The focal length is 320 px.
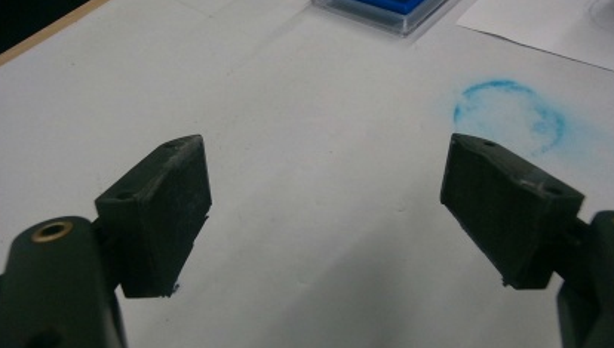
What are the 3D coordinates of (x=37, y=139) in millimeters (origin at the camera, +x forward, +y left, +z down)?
(233, 195, -25)

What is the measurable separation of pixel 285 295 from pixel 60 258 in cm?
8.6

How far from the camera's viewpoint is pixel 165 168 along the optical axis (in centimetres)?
8.1

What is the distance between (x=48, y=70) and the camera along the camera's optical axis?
29.2 centimetres

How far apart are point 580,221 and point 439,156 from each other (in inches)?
3.17

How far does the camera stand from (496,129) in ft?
0.484

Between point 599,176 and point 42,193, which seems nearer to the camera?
point 599,176

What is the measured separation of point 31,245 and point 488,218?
10.3 centimetres

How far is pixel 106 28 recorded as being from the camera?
12.35 inches

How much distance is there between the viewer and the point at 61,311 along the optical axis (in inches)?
1.92

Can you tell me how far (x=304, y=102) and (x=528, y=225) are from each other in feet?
0.454

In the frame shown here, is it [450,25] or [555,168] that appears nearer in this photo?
[555,168]

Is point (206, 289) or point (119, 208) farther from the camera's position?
point (206, 289)

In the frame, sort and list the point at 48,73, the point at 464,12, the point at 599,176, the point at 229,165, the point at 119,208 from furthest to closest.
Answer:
the point at 48,73 > the point at 464,12 > the point at 229,165 > the point at 599,176 > the point at 119,208

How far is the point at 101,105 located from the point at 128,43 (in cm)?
7.9

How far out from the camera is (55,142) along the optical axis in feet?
0.739

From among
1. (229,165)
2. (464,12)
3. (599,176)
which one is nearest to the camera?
(599,176)

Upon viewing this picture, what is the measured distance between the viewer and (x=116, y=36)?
11.75 inches

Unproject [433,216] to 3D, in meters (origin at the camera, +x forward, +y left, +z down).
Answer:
(0.132, -0.052, 0.018)

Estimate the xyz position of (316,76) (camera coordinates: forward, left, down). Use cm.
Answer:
(19.8, -0.6, -6.0)

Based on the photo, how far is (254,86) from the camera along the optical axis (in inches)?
8.15

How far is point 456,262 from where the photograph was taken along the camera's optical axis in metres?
0.120

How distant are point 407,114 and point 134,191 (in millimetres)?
134
